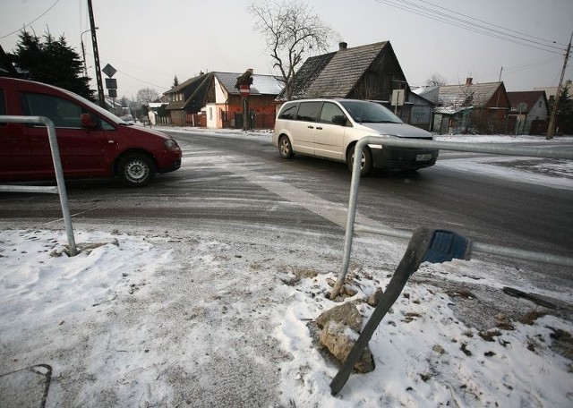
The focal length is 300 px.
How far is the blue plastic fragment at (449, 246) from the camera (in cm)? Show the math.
Endpoints: (425, 251), (471, 251)
Actual size: about 23.3 cm
Apparent size = 471 - 425 = 46 px
Distance from the camera = focal length * actual size / apparent size = 300 * 23.3 / 46 = 152.0 cm
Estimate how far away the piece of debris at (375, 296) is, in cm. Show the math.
Endpoints: (380, 287), (369, 305)
Actual size: about 15.6 cm
Apparent size = sqrt((380 - 369)^2 + (305 - 287)^2) = 21 px
Distance from the camera = focal length * actual size / apparent size = 300 * 15.6 / 21 = 222.9 cm
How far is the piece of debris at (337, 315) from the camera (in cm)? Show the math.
Endpoints: (315, 319), (362, 323)
Actual size: about 31.6 cm
Apparent size = sqrt((362 - 315)^2 + (323 - 319)^2) = 47 px
Distance from the camera = focal length * actual size / apparent size = 300 * 31.6 / 47 = 201.7 cm
